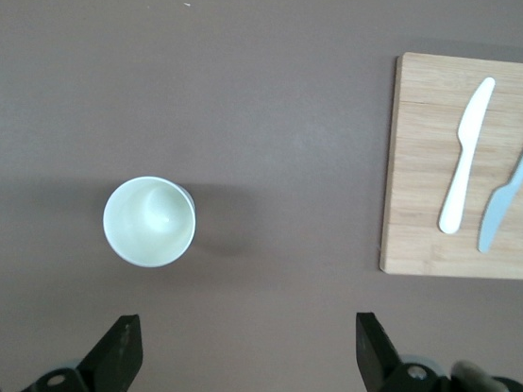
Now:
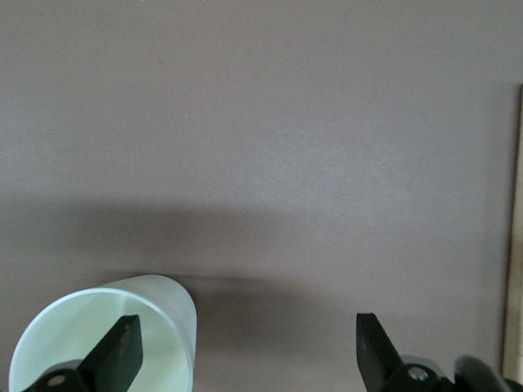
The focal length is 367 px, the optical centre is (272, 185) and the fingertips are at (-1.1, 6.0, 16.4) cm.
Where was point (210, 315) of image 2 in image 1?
[201, 207]
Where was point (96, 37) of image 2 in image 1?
[120, 32]
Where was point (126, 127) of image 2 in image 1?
[143, 91]
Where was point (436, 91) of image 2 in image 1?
[341, 62]
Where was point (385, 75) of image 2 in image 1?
[308, 53]
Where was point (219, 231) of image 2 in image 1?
[206, 157]
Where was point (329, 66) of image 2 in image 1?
[272, 48]
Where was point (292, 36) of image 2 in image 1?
[248, 28]
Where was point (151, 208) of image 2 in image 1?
[163, 142]
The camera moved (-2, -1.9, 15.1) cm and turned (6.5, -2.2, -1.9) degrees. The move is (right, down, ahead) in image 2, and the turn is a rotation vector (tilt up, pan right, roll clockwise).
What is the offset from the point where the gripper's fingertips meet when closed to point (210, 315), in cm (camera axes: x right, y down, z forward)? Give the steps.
In image 1: (201, 207)
Lens distortion: small
With the camera's turn undone = (201, 207) rotated by (-6.5, 2.2, 1.9) degrees = (213, 247)
Parallax in y = 247 - 315 = -68 px
Pixels from centre = 247 - 185 = 62 px
Depth = (focal length * move down - pixels from centre * move ahead) / parallax = (367 * (-1.9) - 62 * 15.1) / (-68) = (-697.3 - 936.2) / (-68) = -1633.5 / (-68) = 24.0 cm
Right of the camera = (x - centre x) * depth / focal length = (210 - 272) * 24.0 / 367 = -4.1 cm
Down from the camera = (y - centre y) * depth / focal length = (315 - 185) * 24.0 / 367 = 8.5 cm
Offset = (right, down, depth) - fingertips = (-4.1, 8.5, 24.0) - (-1.1, 6.0, 16.4) = (-3.0, 2.5, 7.6) cm
Between the fingers? no
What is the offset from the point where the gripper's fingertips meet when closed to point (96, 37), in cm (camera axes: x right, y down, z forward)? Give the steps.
In image 1: (120, 32)
Lens distortion: small
With the camera's turn undone = (120, 32) rotated by (-6.5, 2.2, 1.9) degrees = (146, 76)
Parallax in x = 146 - 96 = 50 px
Pixels from centre = 146 - 272 = -126 px
Depth = (focal length * move right - pixels from centre * move ahead) / parallax = (367 * (-2) - (-126) * 15.1) / 50 = (-734 - (-1902.6)) / 50 = 1168.6 / 50 = 23.4 cm
Right of the camera ~ -11.3 cm
Down from the camera ~ -9.6 cm
Offset = (right, down, depth) - fingertips = (-11.3, -9.6, 23.4) - (-1.1, 6.0, 16.4) = (-10.2, -15.6, 7.0) cm
Between the fingers? no
